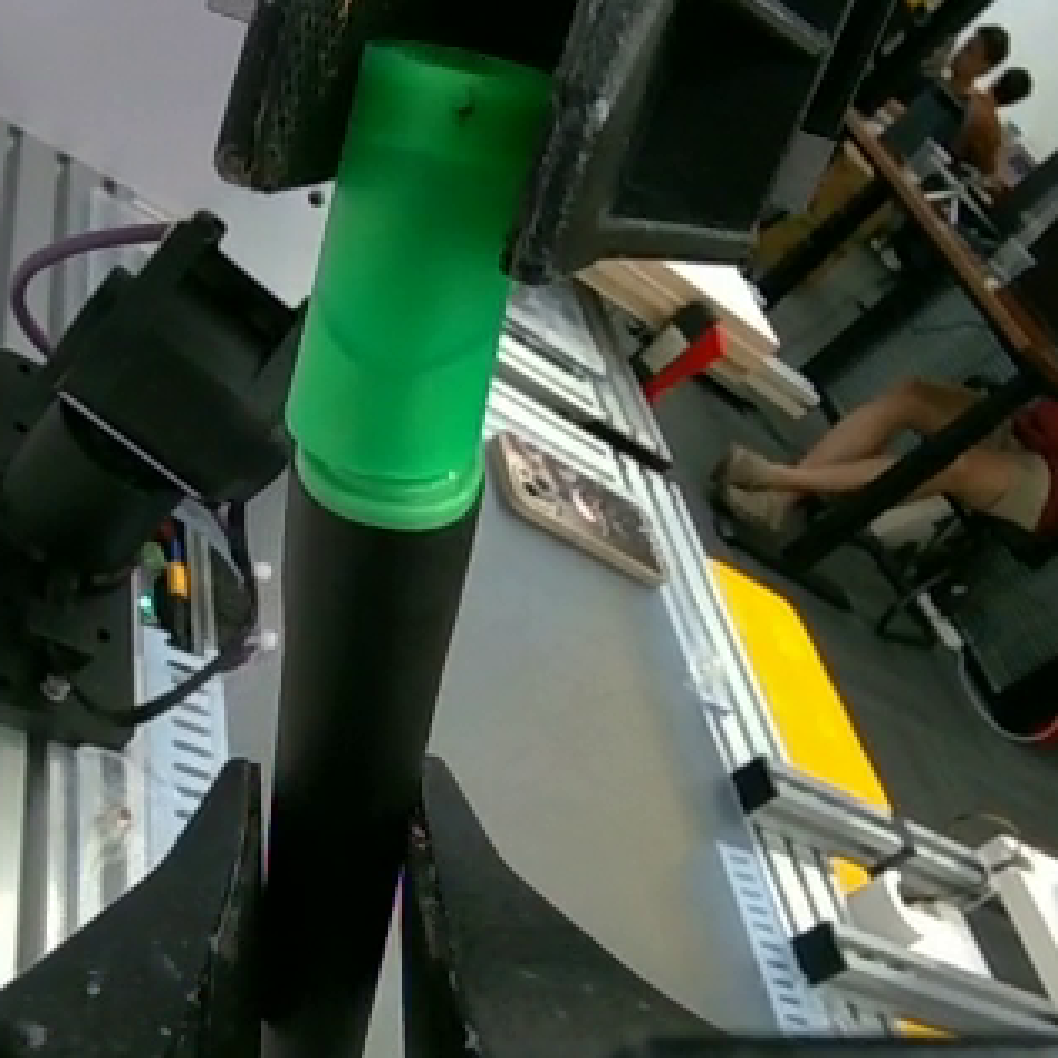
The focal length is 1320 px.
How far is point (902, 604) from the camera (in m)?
4.235
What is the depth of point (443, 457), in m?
0.100
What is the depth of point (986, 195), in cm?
394.1
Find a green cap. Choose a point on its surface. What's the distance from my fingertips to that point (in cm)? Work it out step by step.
Where the fingertips would meet: at (329, 787), depth ≈ 14.9 cm
Green cap: at (403, 329), depth ≈ 9.2 cm
Ahead = object depth - fingertip depth = 9.2 - 14.9 = -5.7 cm
Right of the fingertips ≈ 0.6 cm
Down from the fingertips ≈ -3.9 cm
Total distance = √(ahead² + right² + down²) = √((-5.7)² + 0.6² + (-3.9)²) = 6.9 cm
